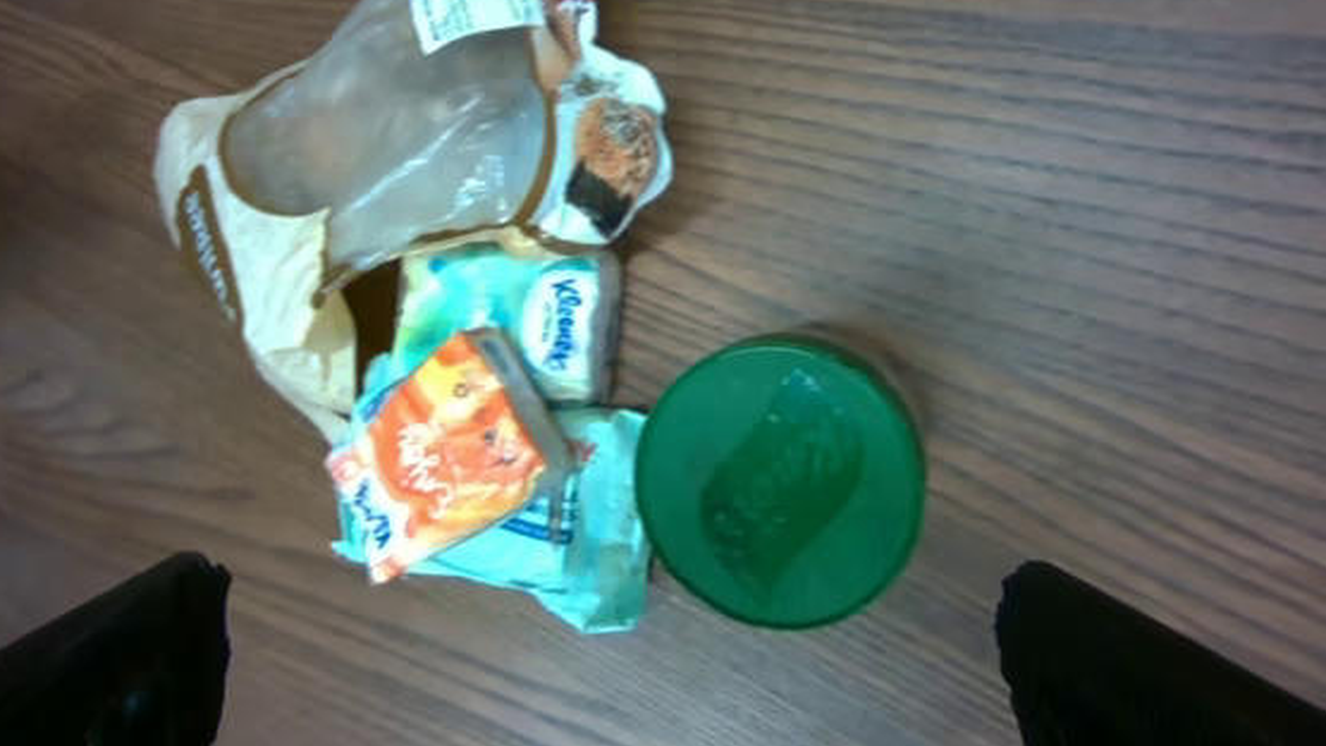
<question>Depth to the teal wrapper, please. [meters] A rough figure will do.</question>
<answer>0.25 meters</answer>
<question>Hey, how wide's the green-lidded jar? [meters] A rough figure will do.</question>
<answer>0.06 meters</answer>
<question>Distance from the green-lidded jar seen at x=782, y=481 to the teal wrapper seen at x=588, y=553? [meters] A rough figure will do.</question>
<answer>0.10 meters</answer>
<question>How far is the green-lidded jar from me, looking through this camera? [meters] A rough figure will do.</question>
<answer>0.17 meters</answer>
